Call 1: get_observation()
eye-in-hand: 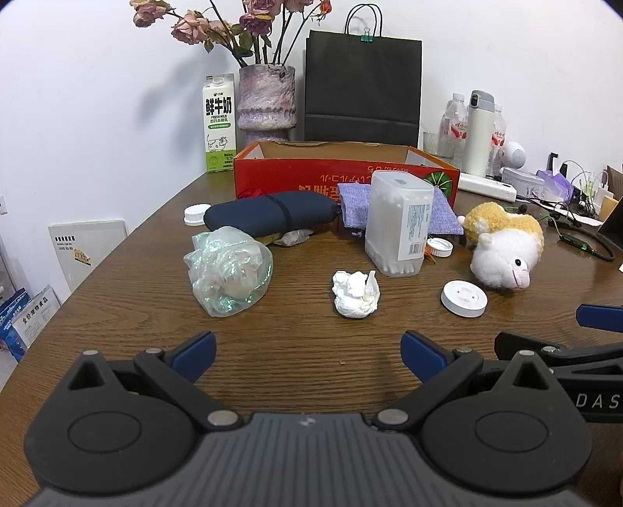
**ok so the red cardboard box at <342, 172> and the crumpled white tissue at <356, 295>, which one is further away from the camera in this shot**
the red cardboard box

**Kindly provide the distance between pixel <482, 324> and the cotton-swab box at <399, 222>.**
approx. 10.9 cm

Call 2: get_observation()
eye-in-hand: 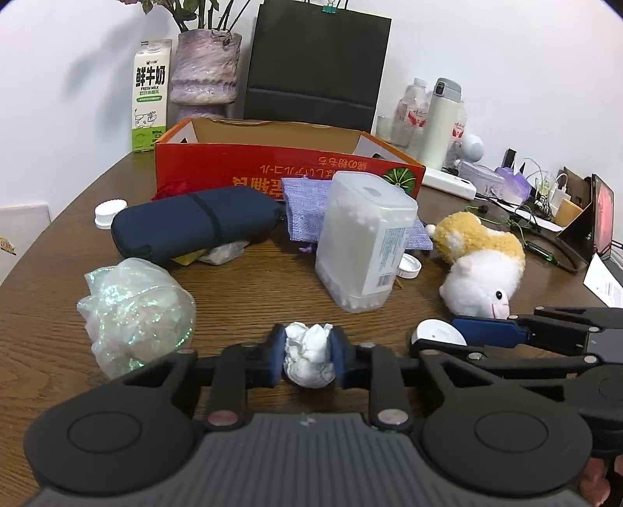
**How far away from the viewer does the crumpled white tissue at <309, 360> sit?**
approx. 14.6 cm

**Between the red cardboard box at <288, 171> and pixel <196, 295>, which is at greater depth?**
the red cardboard box at <288, 171>

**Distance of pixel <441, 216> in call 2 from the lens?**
approx. 41.4 cm

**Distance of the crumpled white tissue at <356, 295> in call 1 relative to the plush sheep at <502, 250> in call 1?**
approx. 14.6 cm

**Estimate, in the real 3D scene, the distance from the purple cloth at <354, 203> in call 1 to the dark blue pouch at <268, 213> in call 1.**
approx. 10.0 cm

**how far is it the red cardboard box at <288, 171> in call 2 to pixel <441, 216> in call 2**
approx. 25.2 cm

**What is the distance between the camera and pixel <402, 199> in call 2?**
approx. 17.6 cm

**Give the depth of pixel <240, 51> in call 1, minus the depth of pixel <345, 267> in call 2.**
28.7 cm

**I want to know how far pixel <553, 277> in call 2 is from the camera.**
approx. 31.6 cm

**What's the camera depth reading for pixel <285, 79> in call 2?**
approx. 46.9 cm

